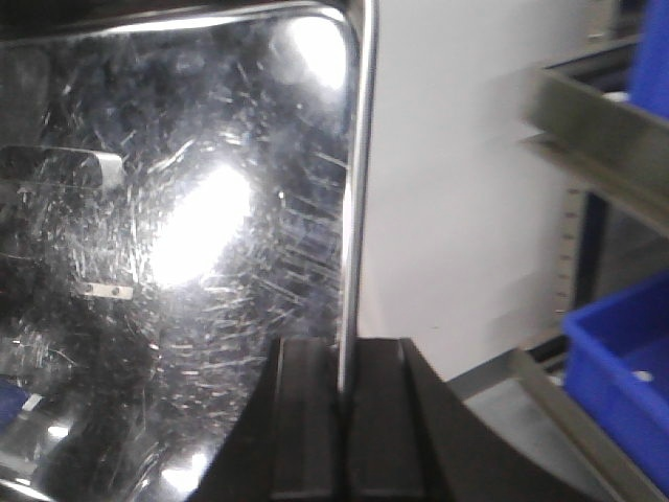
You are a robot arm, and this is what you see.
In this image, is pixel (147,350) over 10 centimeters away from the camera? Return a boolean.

true

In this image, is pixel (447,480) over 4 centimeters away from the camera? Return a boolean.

true

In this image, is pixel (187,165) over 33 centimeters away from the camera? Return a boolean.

false

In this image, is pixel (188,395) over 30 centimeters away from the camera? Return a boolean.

false

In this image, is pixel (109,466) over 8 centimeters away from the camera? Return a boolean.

true

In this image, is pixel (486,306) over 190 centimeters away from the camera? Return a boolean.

false

